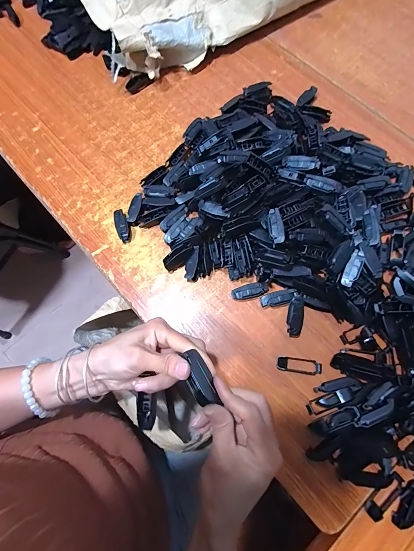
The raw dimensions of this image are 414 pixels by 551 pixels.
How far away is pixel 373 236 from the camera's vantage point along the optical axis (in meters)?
0.355

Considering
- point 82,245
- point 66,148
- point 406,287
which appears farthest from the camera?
point 66,148

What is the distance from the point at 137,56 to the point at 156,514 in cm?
66.3

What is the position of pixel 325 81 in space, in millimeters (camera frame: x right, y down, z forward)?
(204, -334, 477)

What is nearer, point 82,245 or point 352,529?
point 352,529

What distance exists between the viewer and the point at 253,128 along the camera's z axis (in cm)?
42.0

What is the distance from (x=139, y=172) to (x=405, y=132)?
439 millimetres

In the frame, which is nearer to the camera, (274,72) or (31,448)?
(31,448)

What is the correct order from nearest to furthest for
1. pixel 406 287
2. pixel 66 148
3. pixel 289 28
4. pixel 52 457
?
pixel 52 457
pixel 406 287
pixel 66 148
pixel 289 28

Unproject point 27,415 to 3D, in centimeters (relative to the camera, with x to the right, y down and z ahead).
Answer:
(-19.3, 15.0, 29.7)

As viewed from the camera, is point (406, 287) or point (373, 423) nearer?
point (373, 423)

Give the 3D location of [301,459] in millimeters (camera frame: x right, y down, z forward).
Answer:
(111, 216, 326)

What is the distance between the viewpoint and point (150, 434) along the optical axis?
342 mm

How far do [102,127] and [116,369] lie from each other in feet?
1.347

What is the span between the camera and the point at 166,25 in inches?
17.81

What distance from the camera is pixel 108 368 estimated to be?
0.259 meters

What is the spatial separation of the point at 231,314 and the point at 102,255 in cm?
20.6

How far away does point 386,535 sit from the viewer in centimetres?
30.5

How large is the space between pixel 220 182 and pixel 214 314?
0.593ft

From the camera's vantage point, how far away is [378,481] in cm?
30.8

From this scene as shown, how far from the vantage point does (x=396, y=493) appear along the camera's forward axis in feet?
1.021

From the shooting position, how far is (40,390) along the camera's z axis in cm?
28.2

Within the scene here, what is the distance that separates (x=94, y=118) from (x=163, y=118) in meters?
0.119
